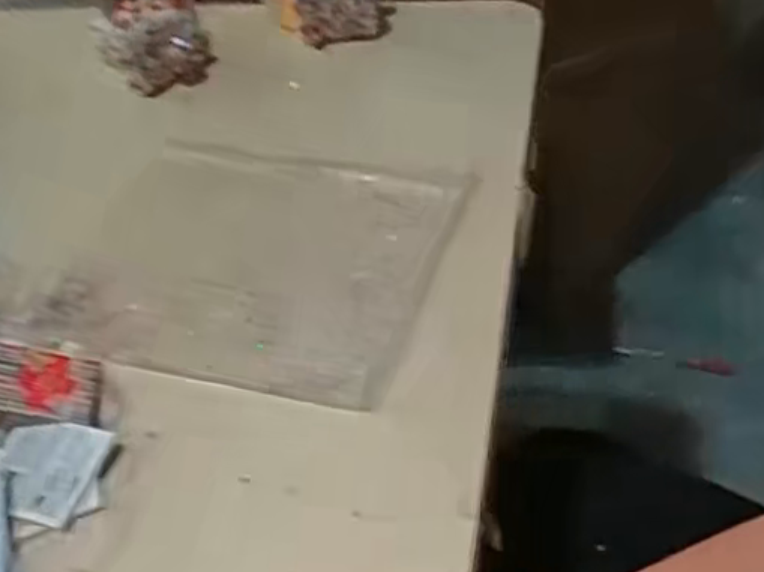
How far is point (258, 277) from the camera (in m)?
0.482
